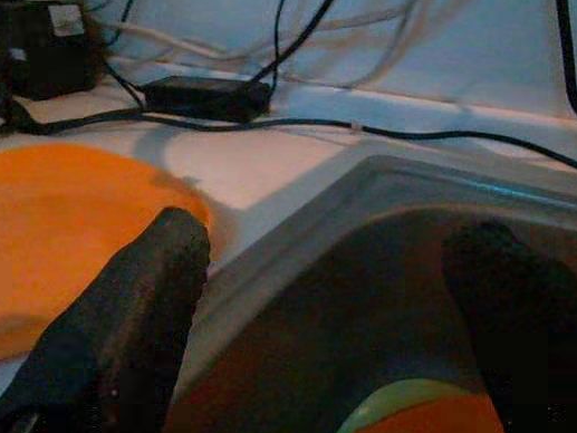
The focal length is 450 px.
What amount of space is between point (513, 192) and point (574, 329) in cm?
28.3

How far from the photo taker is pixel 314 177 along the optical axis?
0.347m

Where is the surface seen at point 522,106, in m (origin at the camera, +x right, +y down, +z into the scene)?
(0.196, -0.092, 0.365)

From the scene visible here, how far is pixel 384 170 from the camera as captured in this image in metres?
0.352

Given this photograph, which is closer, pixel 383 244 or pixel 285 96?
pixel 383 244

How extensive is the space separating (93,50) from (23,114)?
0.177 metres

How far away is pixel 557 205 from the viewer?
30.5 cm

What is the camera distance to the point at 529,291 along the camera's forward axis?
2.99 inches

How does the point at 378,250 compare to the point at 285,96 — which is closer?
the point at 378,250

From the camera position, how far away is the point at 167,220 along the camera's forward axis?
0.093m

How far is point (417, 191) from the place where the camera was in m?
0.327

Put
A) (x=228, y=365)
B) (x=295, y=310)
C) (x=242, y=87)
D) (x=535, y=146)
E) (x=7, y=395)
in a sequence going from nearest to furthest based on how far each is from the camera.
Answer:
(x=7, y=395) → (x=228, y=365) → (x=295, y=310) → (x=535, y=146) → (x=242, y=87)

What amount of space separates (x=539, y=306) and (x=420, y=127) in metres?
0.354

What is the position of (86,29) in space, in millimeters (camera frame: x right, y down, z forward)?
(-256, -237, 557)

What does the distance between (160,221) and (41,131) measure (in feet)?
1.320

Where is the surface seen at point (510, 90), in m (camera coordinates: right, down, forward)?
(0.186, -0.105, 0.364)

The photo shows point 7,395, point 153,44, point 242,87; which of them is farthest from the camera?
point 153,44

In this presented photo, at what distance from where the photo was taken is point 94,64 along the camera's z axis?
57.6 cm

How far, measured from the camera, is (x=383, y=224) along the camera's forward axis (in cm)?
30.1

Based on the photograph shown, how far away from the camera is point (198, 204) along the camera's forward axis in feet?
0.936

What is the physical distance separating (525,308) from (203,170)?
0.307m

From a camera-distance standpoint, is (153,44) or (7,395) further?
(153,44)

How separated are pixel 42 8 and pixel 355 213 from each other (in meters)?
0.461
